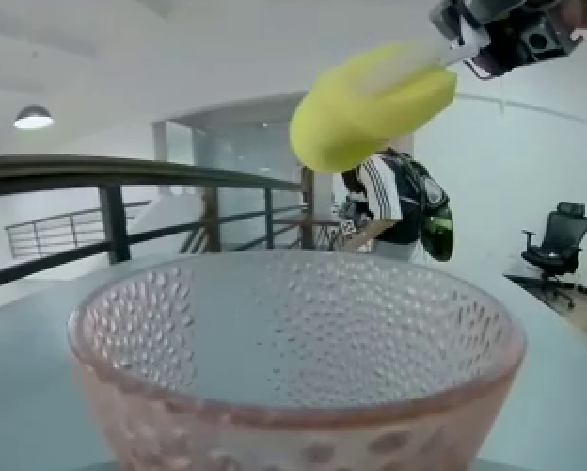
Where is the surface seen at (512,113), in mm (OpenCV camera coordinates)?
(2585, -1589, 2978)

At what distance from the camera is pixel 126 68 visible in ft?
12.424

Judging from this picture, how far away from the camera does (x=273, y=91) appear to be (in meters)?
3.496

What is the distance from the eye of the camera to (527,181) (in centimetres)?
305.2

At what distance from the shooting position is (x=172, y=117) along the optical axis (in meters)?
3.930

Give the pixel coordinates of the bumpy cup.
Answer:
[298,430]

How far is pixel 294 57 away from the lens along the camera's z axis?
3.350 meters

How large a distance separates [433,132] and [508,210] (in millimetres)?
1332

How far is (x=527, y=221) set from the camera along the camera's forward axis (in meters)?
3.118

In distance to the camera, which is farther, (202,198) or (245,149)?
(245,149)

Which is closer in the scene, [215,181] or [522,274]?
[215,181]

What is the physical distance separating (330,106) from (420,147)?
11.963ft

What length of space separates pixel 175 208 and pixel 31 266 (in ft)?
9.773

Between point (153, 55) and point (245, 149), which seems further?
point (245, 149)

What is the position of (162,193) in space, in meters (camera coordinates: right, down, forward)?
(-2.038, -0.729, 4.335)

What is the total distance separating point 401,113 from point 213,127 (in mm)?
5914

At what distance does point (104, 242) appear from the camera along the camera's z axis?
685 mm

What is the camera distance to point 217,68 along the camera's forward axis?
3573 millimetres
